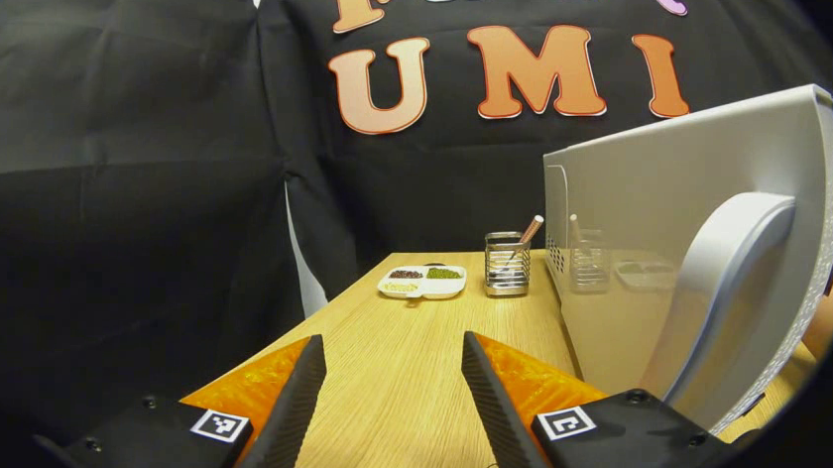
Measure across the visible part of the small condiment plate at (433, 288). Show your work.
Physical size ≈ 16.4 cm
Edge pixels: (379, 282), (465, 282)
Size in pixels = 465 − 379 = 86 px
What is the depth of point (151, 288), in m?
0.53
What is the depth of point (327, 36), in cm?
91.1
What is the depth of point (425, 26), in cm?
81.0
